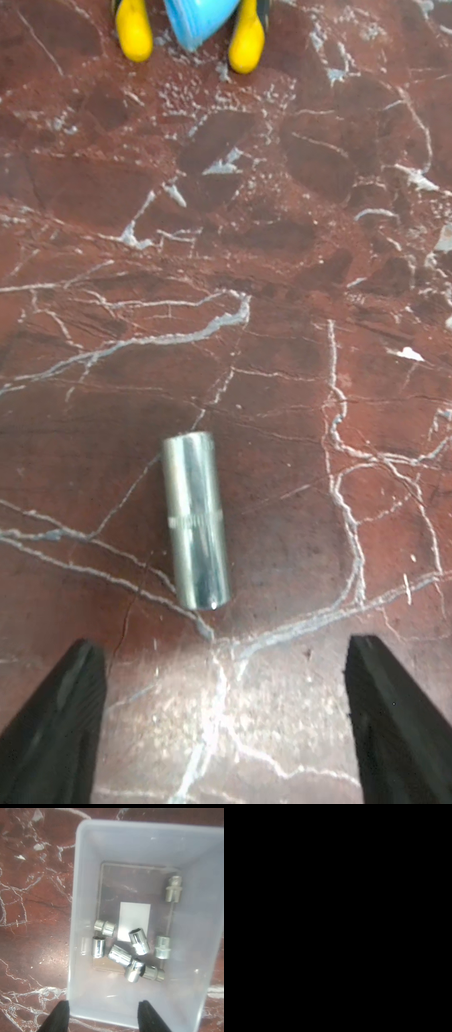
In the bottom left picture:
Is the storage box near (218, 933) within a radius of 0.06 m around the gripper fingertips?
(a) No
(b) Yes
a
